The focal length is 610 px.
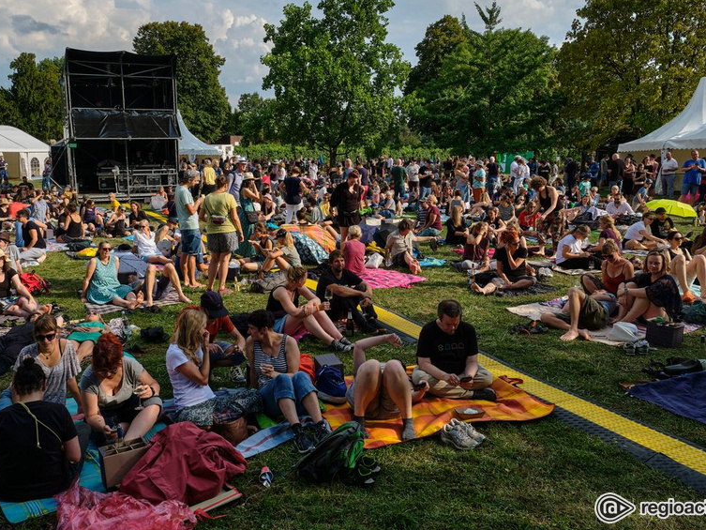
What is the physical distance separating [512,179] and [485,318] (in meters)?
16.2

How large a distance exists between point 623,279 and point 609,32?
26.2 m

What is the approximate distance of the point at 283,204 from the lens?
20196 mm

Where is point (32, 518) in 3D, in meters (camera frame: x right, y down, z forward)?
(-2.03, 1.60, 3.89)

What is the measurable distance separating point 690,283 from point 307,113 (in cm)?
2555

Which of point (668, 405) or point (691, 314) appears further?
point (691, 314)

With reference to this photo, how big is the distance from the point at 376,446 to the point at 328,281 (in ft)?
10.7

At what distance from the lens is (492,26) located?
42.8 meters

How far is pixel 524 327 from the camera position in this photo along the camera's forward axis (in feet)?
25.1

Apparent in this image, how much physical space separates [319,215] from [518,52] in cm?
2427

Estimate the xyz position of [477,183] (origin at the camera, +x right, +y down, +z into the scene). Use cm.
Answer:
(398, -260, 1918)

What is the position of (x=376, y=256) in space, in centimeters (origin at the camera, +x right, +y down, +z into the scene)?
(46, -16, 1169)

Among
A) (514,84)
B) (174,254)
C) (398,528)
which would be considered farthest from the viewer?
(514,84)

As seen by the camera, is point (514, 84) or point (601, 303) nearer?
point (601, 303)

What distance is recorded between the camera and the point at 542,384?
5947 millimetres

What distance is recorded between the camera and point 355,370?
5.74 meters

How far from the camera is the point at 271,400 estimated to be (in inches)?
201

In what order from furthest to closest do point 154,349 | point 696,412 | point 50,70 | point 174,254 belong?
point 50,70, point 174,254, point 154,349, point 696,412

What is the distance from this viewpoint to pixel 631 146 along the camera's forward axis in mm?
25034

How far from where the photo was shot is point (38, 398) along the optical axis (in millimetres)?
4253

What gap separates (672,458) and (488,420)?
1396mm

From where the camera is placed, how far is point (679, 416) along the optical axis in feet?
17.0

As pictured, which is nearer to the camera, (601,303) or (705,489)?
(705,489)
